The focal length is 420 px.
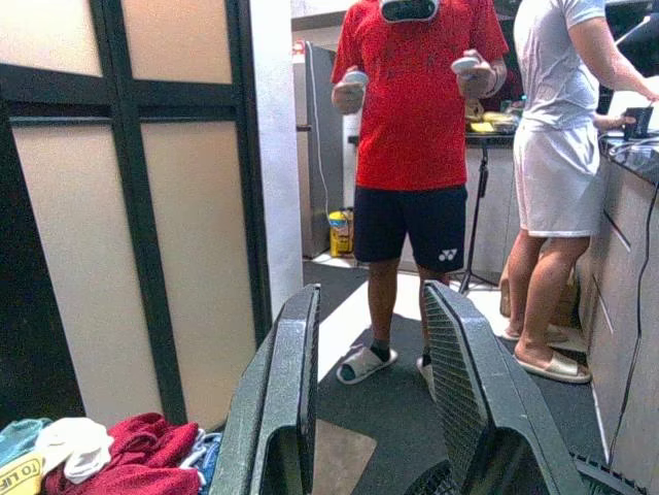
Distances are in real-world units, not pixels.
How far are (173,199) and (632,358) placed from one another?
1169mm

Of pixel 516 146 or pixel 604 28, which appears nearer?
pixel 604 28

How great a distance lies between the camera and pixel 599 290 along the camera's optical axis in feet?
4.523

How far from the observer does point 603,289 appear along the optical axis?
1.321 m

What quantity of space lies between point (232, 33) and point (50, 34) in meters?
0.427

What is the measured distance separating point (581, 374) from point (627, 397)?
41.3 centimetres

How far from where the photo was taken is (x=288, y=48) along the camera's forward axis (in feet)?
4.008

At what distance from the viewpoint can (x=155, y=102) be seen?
897mm

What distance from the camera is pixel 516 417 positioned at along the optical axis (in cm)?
6.9

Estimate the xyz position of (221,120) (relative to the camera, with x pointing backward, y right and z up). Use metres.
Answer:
(-1.057, -0.268, 0.318)

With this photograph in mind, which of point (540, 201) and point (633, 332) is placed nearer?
point (633, 332)

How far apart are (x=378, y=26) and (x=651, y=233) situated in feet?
2.837

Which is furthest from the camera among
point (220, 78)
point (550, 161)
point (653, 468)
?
point (550, 161)

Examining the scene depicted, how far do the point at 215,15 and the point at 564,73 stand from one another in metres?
1.054

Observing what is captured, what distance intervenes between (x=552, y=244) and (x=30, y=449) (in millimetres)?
1473

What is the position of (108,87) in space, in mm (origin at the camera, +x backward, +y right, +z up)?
(-815, -430, 312)

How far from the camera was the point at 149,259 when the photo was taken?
3.066 ft

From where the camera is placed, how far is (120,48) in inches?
32.28

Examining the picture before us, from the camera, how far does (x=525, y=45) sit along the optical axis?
1.354 m

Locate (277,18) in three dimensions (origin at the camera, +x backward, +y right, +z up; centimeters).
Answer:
(-115.8, -14.0, 63.6)

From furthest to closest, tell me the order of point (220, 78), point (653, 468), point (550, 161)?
point (550, 161) → point (220, 78) → point (653, 468)

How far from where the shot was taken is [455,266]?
50.84 inches
